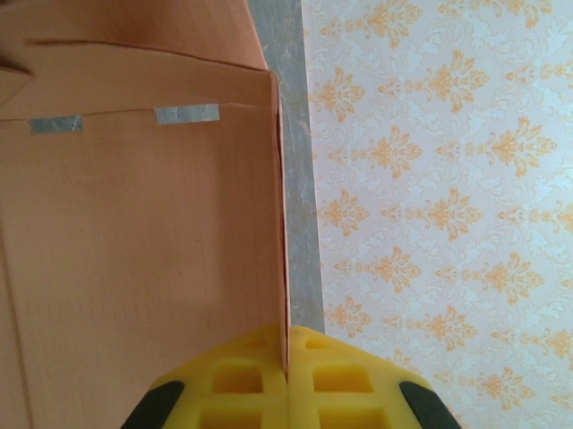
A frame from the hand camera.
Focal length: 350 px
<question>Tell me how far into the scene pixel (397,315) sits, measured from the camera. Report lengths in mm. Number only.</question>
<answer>447</answer>
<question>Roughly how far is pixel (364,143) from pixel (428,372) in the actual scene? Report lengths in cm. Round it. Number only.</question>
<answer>31</answer>
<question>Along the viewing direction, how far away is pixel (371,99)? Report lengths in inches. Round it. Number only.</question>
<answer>16</answer>
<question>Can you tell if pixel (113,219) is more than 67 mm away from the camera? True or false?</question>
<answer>true</answer>
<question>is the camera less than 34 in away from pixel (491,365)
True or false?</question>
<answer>true</answer>
